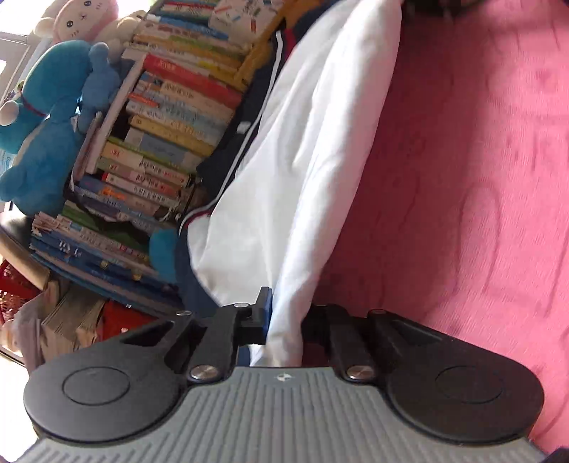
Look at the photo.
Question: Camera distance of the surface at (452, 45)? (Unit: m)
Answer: 0.12

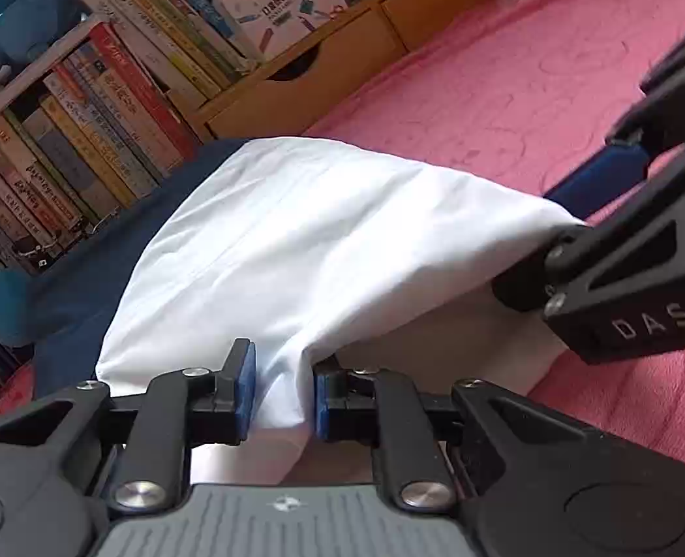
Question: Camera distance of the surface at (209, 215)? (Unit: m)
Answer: 0.26

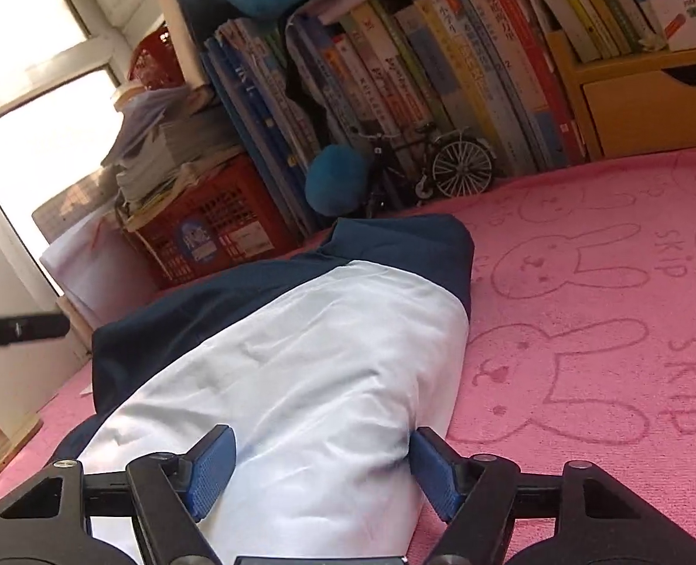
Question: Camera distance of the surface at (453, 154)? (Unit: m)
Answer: 0.42

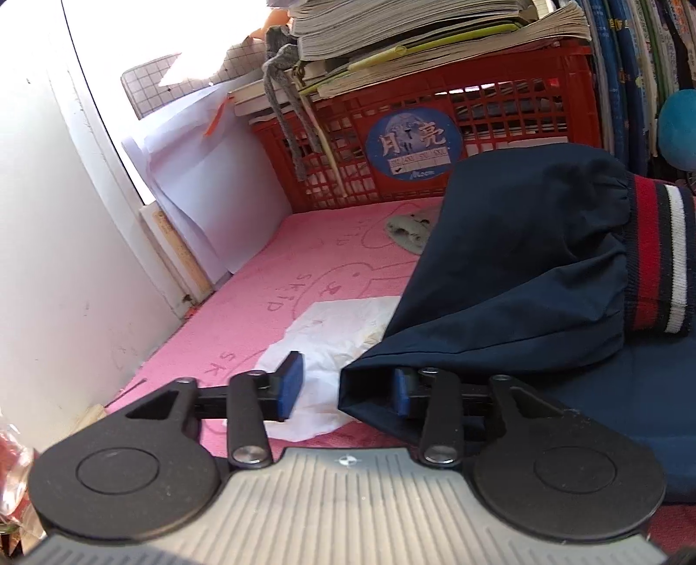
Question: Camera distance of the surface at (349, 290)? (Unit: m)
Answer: 0.24

